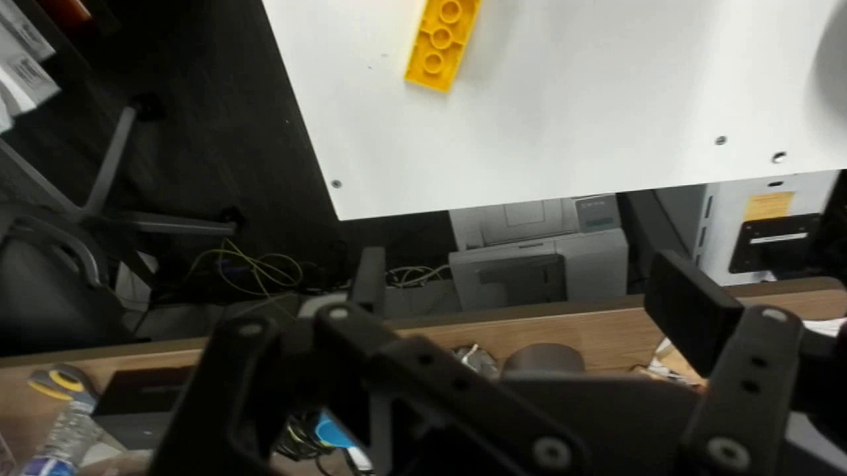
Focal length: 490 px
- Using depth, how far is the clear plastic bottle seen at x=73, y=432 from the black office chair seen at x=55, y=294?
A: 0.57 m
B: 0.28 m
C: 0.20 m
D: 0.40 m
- B: 0.28 m
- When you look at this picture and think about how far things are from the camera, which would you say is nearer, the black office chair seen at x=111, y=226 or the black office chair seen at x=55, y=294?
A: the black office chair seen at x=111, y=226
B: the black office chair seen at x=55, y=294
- B: the black office chair seen at x=55, y=294
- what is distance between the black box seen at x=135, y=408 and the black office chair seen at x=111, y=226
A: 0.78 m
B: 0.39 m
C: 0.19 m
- A: 0.78 m
